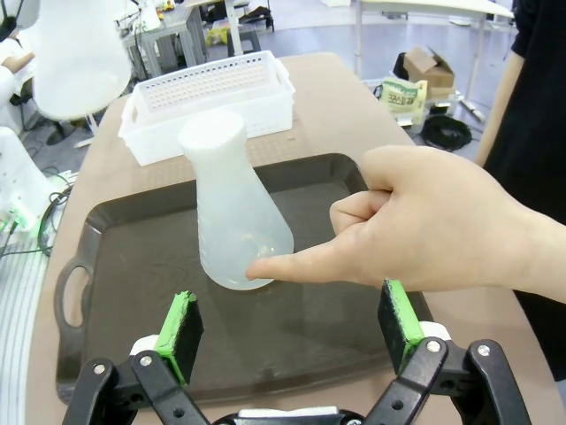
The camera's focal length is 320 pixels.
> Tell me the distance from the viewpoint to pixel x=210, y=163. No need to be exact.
225 millimeters
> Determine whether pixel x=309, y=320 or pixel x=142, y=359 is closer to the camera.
pixel x=142, y=359
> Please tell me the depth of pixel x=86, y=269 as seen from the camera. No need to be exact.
366 millimeters
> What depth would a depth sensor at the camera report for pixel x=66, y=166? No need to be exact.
2118 millimeters
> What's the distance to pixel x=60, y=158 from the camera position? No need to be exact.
2219 millimeters
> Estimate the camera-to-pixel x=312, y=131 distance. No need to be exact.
515 millimeters
